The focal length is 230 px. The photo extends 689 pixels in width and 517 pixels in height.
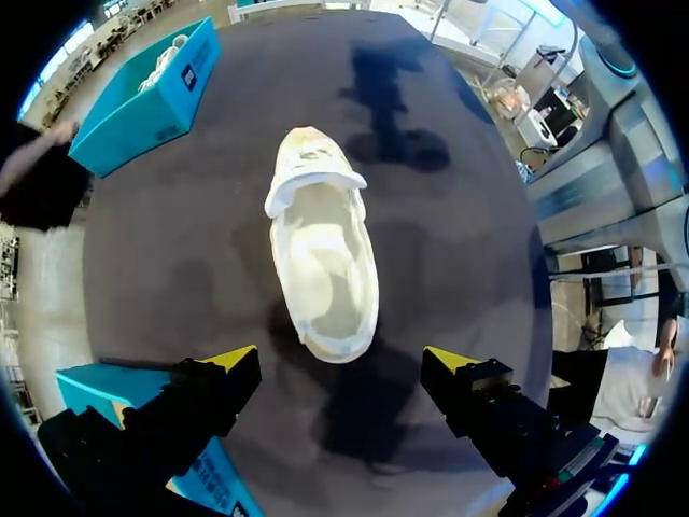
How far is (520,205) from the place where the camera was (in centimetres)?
33.2

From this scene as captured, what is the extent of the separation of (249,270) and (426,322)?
24.6 centimetres

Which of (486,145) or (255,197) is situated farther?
(486,145)

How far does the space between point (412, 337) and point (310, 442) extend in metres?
0.21

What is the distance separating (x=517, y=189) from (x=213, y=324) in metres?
0.57

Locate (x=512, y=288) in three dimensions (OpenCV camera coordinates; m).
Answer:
(0.289, 0.041, 0.305)

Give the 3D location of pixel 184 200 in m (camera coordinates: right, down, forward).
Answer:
(-0.247, -0.099, 0.285)

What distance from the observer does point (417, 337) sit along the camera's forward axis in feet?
0.93

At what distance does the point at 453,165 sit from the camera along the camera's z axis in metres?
0.33

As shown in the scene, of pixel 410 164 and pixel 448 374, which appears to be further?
pixel 410 164

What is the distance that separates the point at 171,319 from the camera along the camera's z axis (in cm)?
25.9

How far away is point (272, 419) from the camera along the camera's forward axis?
9.90 inches

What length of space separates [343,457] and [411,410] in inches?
4.94

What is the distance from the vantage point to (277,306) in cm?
27.5

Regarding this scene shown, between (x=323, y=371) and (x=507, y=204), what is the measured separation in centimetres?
41.5

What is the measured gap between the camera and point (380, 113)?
0.33m

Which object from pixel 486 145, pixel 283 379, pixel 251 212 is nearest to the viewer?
pixel 283 379

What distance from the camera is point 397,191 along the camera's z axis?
1.018 feet

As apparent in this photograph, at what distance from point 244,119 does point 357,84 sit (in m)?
0.22

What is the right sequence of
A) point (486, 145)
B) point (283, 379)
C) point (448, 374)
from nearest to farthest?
point (448, 374), point (283, 379), point (486, 145)

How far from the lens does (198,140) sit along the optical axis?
0.989 feet

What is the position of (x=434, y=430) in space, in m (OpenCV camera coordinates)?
(0.143, 0.259, 0.264)
